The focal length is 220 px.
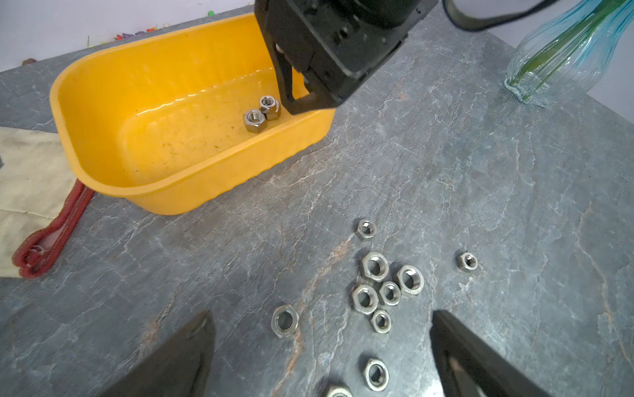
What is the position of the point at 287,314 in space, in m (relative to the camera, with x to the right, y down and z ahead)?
(-0.028, 0.095, 0.191)

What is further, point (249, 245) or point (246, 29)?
point (246, 29)

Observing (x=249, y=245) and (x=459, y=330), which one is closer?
(x=459, y=330)

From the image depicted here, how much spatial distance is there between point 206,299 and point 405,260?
0.186m

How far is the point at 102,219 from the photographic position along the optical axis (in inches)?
8.15

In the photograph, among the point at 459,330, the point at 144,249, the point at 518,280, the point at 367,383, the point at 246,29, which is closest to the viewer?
the point at 459,330

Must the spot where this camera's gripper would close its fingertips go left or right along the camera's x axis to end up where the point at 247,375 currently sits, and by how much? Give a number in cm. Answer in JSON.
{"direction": "left", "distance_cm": 5.5}

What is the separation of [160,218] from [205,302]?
0.291 ft

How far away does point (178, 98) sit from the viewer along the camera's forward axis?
270mm

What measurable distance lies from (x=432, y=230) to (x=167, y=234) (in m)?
0.265

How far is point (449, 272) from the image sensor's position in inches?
8.73

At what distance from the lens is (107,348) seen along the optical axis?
0.167 m

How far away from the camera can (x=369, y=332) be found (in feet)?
0.627

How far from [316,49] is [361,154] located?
175mm

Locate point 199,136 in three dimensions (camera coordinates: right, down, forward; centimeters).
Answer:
(-13.8, -6.3, 25.6)

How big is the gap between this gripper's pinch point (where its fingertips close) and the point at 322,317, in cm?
10.8

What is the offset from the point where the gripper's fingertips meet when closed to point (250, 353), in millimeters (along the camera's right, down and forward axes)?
(-55, 66, 80)

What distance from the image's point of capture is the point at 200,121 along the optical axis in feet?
0.869

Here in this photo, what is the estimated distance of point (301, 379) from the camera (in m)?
0.171

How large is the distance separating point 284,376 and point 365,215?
15.1 centimetres

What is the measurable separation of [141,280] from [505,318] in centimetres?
32.8

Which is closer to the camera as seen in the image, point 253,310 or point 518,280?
point 253,310

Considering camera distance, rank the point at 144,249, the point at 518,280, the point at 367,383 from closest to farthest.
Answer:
the point at 367,383 → the point at 144,249 → the point at 518,280

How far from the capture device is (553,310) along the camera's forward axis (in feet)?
0.709

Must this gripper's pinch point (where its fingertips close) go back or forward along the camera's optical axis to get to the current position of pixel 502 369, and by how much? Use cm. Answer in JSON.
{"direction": "back", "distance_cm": 3.3}

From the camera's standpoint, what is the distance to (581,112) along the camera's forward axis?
367 millimetres

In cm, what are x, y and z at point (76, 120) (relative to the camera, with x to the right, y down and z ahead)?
(-20.9, -6.0, 19.1)
